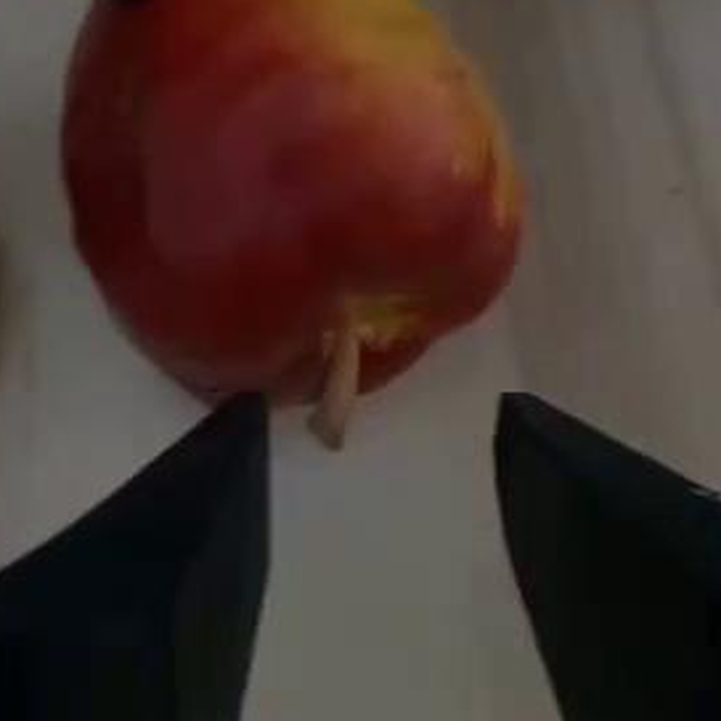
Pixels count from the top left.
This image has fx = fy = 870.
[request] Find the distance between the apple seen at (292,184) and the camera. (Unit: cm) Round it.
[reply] 12
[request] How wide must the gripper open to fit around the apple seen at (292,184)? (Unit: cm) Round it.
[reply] 6
